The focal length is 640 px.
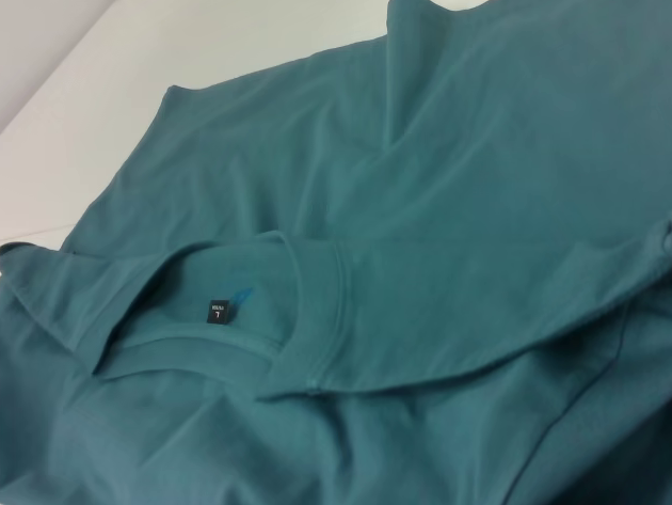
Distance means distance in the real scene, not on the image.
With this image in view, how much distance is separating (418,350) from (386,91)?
0.245 m

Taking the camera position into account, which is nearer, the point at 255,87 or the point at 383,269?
the point at 383,269

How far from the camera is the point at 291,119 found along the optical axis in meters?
0.513

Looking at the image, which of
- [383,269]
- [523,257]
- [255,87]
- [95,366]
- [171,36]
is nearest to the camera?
[523,257]

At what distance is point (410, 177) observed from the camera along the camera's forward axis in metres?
0.387

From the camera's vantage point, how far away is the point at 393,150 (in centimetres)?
41.6

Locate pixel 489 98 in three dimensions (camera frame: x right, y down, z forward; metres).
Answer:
(0.095, -0.095, 0.401)

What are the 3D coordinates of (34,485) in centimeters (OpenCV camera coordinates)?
(-16.7, 12.9, 36.2)

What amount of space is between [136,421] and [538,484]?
0.737 feet

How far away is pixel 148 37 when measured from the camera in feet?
2.867

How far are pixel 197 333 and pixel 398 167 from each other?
0.518 feet

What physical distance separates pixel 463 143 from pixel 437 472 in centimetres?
20.6

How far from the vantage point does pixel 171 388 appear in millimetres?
365

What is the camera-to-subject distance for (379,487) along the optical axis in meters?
0.244

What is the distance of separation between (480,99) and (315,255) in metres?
0.143

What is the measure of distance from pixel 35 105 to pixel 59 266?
1.654ft

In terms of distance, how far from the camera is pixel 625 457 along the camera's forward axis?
22.2 centimetres

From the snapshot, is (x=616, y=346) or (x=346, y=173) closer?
(x=616, y=346)

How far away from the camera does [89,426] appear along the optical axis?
37.7 cm

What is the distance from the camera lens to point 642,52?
1.176 ft

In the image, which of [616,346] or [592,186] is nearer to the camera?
[616,346]

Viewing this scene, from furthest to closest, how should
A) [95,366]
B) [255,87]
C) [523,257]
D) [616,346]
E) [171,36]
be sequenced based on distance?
[171,36] > [255,87] > [95,366] > [523,257] > [616,346]

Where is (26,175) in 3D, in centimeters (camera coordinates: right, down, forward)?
(-35.2, -8.7, 74.5)
